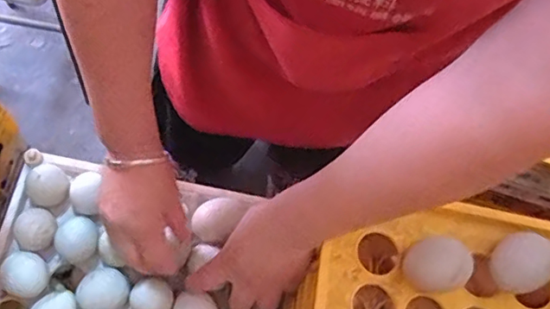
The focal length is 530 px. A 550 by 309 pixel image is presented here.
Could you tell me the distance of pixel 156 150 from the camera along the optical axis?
466mm

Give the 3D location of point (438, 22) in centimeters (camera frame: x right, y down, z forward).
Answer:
(13.6, -11.3, 46.0)

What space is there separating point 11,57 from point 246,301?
0.923m

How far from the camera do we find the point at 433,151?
1.143 feet

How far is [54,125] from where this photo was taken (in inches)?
43.14

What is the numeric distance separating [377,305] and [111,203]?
0.908 feet

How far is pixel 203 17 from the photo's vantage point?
568 millimetres

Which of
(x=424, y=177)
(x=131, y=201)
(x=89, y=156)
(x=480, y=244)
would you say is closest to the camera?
(x=424, y=177)

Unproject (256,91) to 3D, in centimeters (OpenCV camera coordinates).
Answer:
(-2.5, -8.0, 65.4)

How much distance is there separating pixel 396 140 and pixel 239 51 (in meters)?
0.282

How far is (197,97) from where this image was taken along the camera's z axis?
673 millimetres

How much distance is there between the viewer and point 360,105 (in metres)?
0.658

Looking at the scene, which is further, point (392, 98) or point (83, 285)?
point (392, 98)

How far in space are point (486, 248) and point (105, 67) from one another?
37.2 cm

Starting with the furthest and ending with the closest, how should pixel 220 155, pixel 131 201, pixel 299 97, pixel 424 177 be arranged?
pixel 220 155
pixel 299 97
pixel 131 201
pixel 424 177

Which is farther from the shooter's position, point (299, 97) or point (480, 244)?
point (299, 97)

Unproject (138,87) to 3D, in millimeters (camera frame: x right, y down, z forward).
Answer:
(-114, -56, 426)

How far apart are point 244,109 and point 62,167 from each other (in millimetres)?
246

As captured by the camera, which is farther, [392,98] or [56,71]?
[56,71]

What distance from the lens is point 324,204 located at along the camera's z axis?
16.24 inches

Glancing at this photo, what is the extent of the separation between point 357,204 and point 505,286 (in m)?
0.169

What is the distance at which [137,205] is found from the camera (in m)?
0.456

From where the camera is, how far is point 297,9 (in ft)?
1.521
